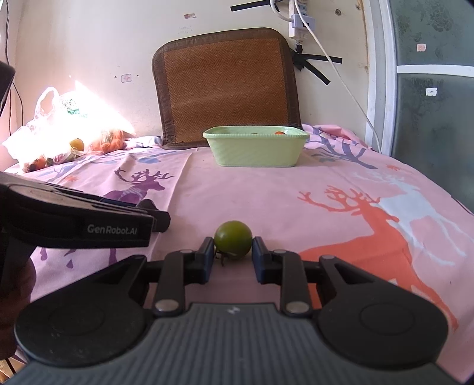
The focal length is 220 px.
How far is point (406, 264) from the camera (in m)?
0.14
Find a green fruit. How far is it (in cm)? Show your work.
Pixel: (233, 241)
Opposite edges: (225, 222), (238, 259)
Size in pixels = √((238 − 225)² + (259 − 222)²) = 39 px
Real size ≈ 2.6 cm
Distance from the camera = focal length × real size / size in pixels = 220 × 2.6 / 39 = 14.7 cm
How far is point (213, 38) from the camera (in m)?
0.50
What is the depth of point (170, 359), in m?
0.04
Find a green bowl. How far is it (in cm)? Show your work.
Pixel: (256, 151)
Opposite edges: (209, 146), (303, 146)
Size in pixels = 303 − 209 = 94 px
Real size ≈ 14.8 cm
Distance from the camera = focal length × real size / size in pixels = 220 × 14.8 / 94 = 34.6 cm
